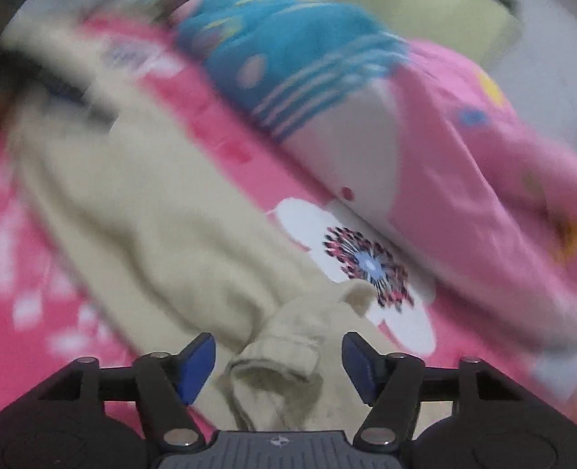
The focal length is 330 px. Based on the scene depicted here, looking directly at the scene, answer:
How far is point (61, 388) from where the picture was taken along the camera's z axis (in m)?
0.066

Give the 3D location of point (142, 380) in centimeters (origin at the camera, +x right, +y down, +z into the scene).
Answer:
(-3.6, 3.6, 7.3)

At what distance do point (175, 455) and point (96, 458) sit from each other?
14 mm

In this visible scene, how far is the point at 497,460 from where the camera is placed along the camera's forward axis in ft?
0.130

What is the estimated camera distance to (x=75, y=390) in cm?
7.0

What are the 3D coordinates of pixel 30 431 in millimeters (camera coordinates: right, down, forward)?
(-50, 37, 42)

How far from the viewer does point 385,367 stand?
0.094 meters

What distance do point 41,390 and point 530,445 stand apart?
0.360ft

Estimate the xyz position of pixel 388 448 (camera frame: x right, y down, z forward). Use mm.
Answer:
(19, 38, 50)

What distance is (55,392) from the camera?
6.3 cm

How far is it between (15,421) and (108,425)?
0.022 m

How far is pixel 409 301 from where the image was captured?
323mm

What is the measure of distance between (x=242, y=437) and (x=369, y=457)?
2.4cm

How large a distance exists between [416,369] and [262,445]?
0.177 feet

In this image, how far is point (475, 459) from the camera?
4.1 cm

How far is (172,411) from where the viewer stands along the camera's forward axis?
0.061 m

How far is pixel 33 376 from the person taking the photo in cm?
12.3
